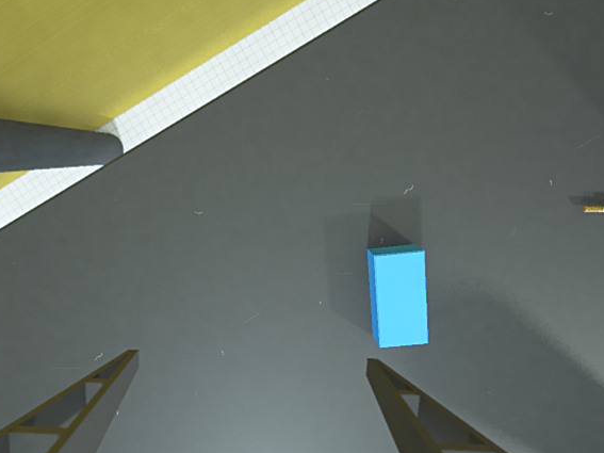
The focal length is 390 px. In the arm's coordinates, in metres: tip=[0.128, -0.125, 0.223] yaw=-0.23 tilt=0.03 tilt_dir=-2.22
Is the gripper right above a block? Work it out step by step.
Block: pixel (397, 295)
Spot straight below the gripper: (258, 248)
Error right in the image ≈ 0.091 m
Error up in the image ≈ -0.024 m
Image right, in the arm's axes = (cos(yaw), sin(yaw)) = (cos(-0.23), sin(-0.23)) = (0.974, -0.228)
Image up, in the arm's axes = (-sin(yaw), cos(yaw)) = (0.228, 0.974)
Move = error right × image right + error up × image up = 0.091 × (0.974, -0.228) + (-0.024) × (0.228, 0.974) = (0.083, -0.044) m
New position = tip + move = (0.128, -0.125) + (0.083, -0.044) = (0.211, -0.169) m
Length of the move = √(0.083² + (-0.044)²) = 0.094 m
Lined up (within 0.02 m)? 0.094 ≥ 0.02, so no
